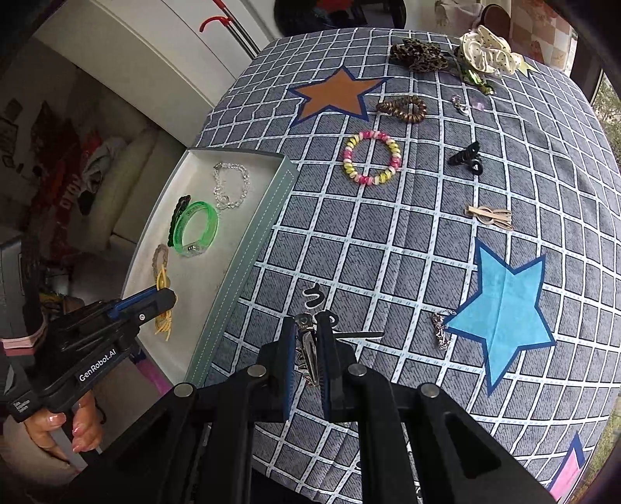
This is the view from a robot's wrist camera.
Query: Could you check which is nearer to the camera, the spot at column 358, row 419 or the silver clip seen at column 309, row 349? Answer in a sentence.
Result: Between the spot at column 358, row 419 and the silver clip seen at column 309, row 349, the lens is nearest to the spot at column 358, row 419.
